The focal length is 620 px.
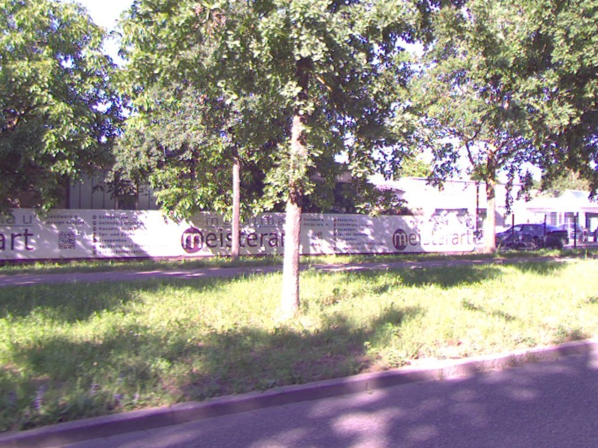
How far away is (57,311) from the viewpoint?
8349 mm

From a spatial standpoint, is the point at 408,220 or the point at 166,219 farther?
the point at 408,220

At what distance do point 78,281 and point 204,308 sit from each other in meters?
3.31

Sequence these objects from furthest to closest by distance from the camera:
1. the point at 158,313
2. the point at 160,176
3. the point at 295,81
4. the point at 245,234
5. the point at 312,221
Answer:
1. the point at 312,221
2. the point at 245,234
3. the point at 160,176
4. the point at 295,81
5. the point at 158,313

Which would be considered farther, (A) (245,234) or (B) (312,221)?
(B) (312,221)

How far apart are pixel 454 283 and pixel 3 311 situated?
8.67 meters

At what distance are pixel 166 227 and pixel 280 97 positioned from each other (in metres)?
12.5

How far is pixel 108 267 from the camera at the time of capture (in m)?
14.6

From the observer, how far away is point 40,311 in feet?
27.4

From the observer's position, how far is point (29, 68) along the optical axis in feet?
59.9

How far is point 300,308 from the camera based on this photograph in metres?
9.14

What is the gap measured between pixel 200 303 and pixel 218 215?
45.1 ft

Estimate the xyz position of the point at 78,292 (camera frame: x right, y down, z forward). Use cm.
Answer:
(-354, 105, 975)

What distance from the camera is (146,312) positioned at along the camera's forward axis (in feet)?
27.5

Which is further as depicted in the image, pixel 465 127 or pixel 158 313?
pixel 465 127

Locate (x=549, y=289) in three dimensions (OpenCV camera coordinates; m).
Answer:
(4.63, 1.16, 11.87)

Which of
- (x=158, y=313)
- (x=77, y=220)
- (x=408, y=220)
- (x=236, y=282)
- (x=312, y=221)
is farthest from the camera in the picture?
(x=408, y=220)

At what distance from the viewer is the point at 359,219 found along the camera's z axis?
26.6m

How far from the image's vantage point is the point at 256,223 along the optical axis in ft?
77.8

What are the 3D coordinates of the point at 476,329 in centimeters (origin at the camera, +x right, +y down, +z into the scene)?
(215, 123, 773)

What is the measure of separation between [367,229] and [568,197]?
56.5 meters

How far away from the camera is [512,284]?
500 inches

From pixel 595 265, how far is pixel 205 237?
41.3 feet
